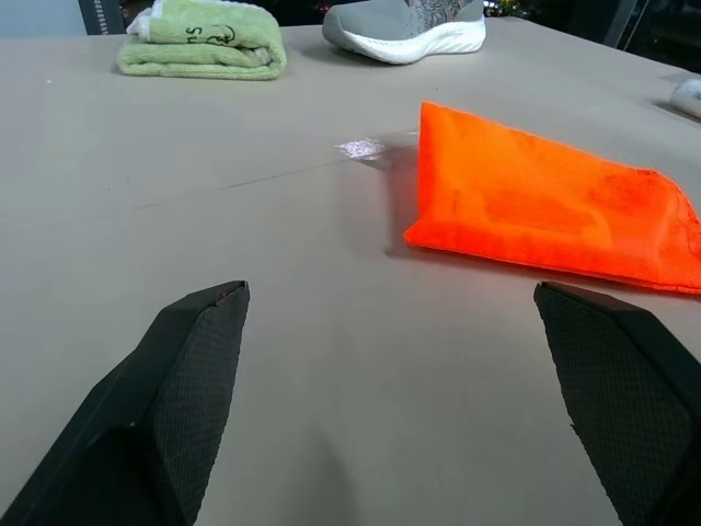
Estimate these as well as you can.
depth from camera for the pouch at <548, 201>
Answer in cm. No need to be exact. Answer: 25 cm
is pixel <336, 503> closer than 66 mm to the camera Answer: no
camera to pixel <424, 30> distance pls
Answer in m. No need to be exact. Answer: 0.52 m
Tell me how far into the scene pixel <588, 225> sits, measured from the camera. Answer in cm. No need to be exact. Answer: 23 cm
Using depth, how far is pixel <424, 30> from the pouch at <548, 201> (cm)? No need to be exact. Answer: 37 cm
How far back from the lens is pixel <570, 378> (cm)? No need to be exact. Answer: 9 cm
